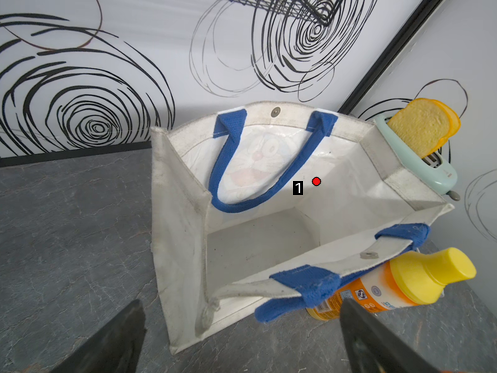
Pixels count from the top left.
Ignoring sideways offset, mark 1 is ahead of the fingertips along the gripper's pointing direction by twenty-nine centimetres.
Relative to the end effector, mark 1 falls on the right.
